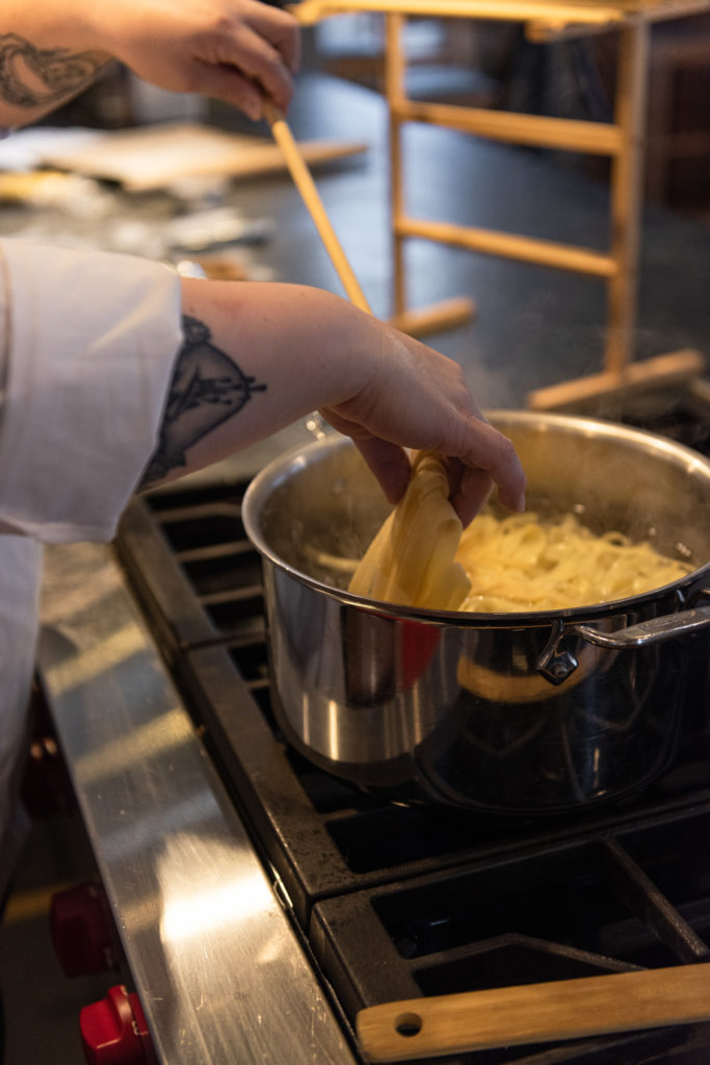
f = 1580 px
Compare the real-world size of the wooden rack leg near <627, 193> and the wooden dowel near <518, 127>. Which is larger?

the wooden rack leg

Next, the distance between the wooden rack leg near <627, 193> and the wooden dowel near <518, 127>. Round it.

14 centimeters

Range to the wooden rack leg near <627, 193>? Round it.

135 centimeters

